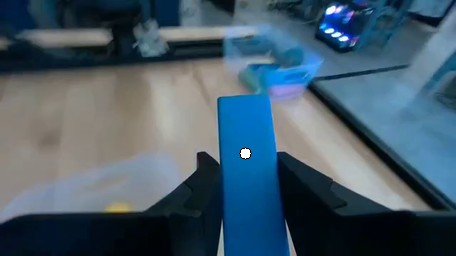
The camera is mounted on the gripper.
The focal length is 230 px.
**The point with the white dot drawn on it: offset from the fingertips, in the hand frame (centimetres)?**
left 0.3 / up 1.2 / back 1.2

